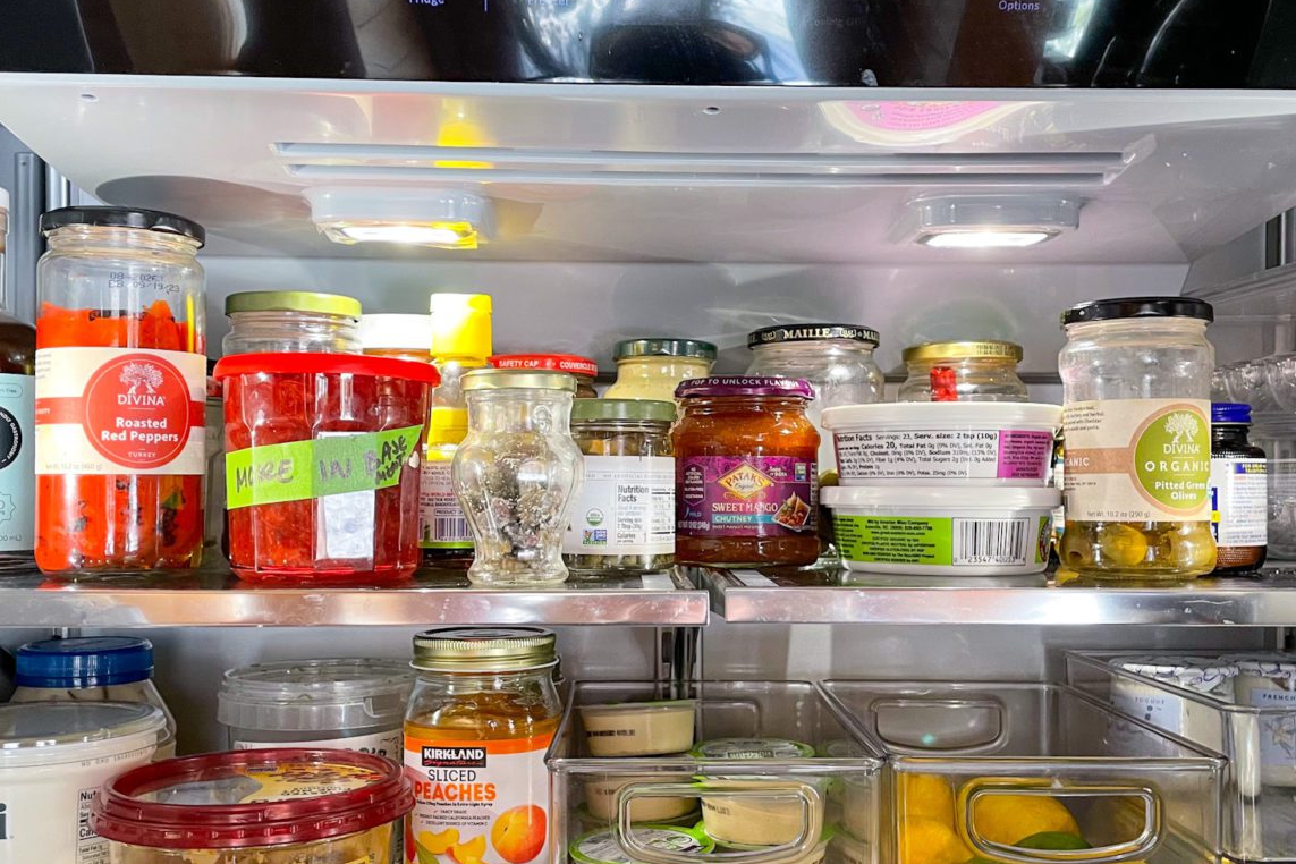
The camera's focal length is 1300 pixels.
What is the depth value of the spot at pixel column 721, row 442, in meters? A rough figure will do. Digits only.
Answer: 0.60
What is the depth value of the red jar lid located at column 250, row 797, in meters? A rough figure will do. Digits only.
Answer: 0.56
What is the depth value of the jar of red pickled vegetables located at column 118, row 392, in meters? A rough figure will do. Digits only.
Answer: 0.55
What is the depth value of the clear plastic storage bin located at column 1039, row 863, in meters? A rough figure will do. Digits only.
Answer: 0.56
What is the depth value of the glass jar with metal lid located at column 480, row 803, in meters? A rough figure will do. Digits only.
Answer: 0.58
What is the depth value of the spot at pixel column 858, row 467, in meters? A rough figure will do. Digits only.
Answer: 0.60
